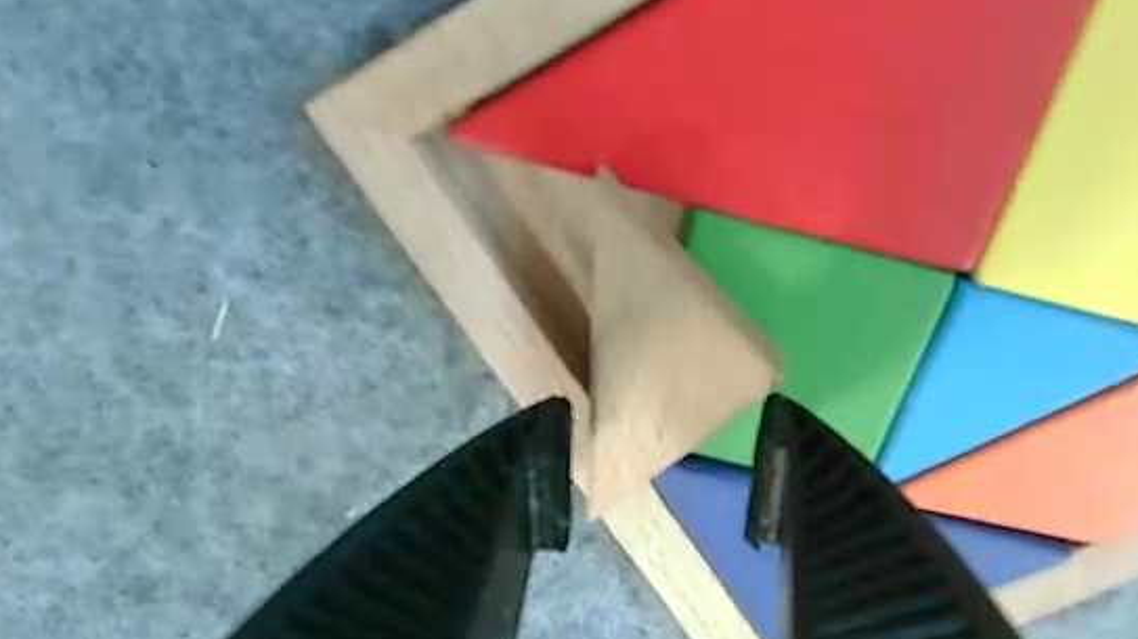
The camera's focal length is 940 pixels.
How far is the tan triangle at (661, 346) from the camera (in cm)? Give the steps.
Real size: about 2.3 cm
Edges: (592, 346), (768, 346)
Size in pixels = 768 - 592 = 176 px
Depth = focal length * real size / size in pixels = 940 * 2.3 / 176 = 12.3 cm
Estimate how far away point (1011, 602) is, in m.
0.145
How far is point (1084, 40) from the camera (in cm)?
10.9
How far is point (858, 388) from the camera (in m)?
0.128
